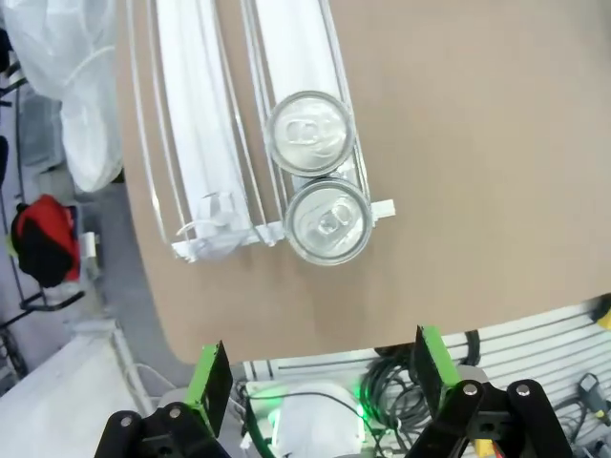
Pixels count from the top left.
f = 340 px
teleop here, will the can seen at (310, 131) fit between the pads at 30 millimetres open?
No
Using depth, how far is the can seen at (310, 131) from the white plastic bag seen at (62, 38)? Reply in plain English.
The distance from the can seen at (310, 131) to the white plastic bag seen at (62, 38) is 803 millimetres.
